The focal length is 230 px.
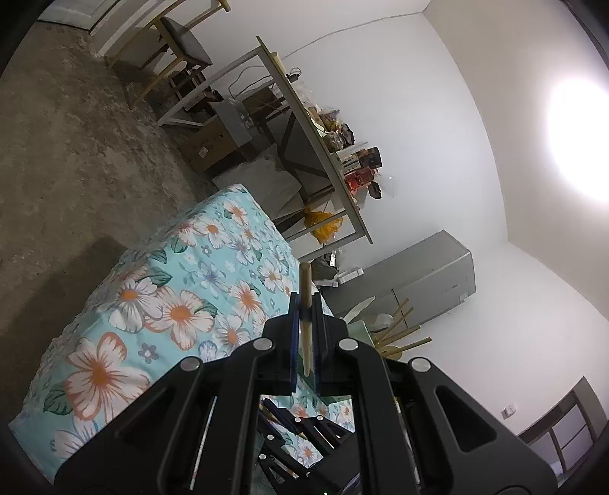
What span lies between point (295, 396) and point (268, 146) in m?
1.61

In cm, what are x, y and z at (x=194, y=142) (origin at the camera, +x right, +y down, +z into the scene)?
(-64.1, -57.6, 115.2)

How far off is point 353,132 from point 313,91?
0.59m

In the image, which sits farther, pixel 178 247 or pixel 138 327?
pixel 178 247

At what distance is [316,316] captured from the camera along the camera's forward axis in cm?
10.0

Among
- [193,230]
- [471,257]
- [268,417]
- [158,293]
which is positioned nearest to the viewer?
[158,293]

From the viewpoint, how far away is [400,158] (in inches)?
86.12

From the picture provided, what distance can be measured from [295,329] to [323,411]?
395 mm

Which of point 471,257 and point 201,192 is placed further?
point 471,257

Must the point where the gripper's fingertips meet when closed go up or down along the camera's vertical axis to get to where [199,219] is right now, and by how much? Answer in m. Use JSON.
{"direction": "up", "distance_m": 0.068}

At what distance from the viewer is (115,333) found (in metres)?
0.13

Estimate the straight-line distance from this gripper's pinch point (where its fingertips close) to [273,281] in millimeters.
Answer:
291

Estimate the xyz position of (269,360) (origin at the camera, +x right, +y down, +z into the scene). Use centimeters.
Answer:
(-1.3, 4.1, 7.4)

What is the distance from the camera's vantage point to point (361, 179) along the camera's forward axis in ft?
4.88

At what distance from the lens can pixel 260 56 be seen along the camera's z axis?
34.43 inches

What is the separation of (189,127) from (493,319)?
125.93 inches

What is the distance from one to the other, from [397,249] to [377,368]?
8.832 feet

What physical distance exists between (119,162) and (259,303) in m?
0.87

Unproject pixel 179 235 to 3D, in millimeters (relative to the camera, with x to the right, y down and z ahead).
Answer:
(-161, -9, 267)

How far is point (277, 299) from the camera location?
1.282ft

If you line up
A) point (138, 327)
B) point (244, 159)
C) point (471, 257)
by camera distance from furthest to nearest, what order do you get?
point (471, 257), point (244, 159), point (138, 327)

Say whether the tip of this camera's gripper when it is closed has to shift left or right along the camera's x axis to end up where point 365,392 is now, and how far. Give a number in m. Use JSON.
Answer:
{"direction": "right", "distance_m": 0.017}

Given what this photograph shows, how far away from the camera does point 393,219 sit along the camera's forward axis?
7.963 ft

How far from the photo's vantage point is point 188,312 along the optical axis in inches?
7.96

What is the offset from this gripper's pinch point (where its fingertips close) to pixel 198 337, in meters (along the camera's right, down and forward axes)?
(-0.104, 0.057, 0.065)

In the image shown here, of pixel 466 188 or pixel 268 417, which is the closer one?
pixel 268 417

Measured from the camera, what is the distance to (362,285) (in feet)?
7.79
